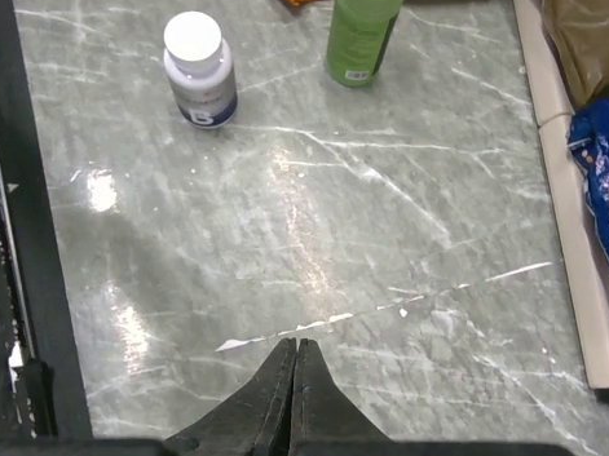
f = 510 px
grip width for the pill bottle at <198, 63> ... 4.7cm
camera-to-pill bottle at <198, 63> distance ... 35.1cm
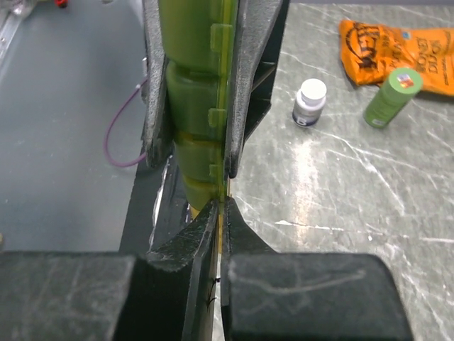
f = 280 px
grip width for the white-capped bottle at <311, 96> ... 4.8cm
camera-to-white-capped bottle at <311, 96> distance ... 44.7cm
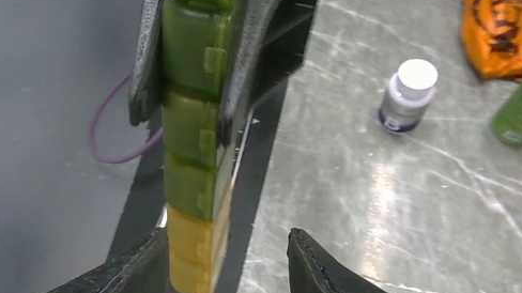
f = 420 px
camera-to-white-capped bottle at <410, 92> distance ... 44.4cm
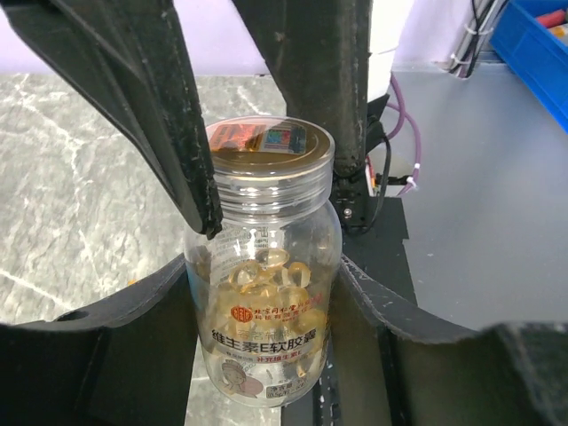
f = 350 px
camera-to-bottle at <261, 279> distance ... 9.6cm
